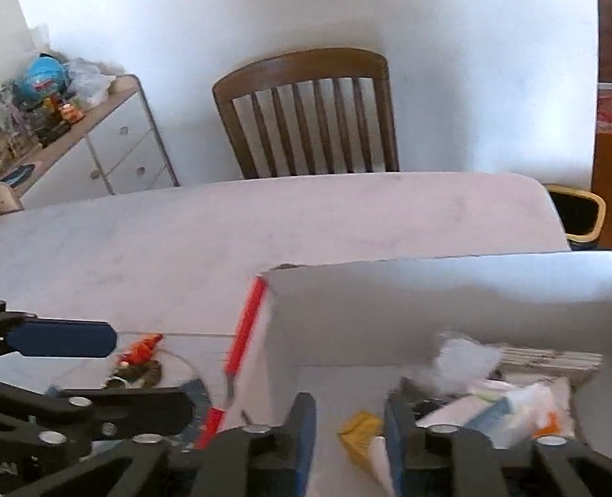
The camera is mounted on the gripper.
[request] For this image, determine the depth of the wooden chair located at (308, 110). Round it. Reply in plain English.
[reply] It's 127 cm away.
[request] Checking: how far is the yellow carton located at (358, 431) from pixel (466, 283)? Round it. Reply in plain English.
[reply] Looks like 13 cm.
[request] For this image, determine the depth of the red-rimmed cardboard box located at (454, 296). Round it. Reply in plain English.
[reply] 35 cm.
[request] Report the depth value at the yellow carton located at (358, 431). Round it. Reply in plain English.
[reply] Maybe 33 cm.
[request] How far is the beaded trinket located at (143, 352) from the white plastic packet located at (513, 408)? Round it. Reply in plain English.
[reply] I'd say 37 cm.
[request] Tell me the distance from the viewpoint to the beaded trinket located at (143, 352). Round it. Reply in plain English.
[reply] It's 48 cm away.
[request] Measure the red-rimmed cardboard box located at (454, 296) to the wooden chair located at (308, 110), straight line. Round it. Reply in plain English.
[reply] I'd say 101 cm.
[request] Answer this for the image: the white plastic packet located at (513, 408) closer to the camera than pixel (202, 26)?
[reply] Yes
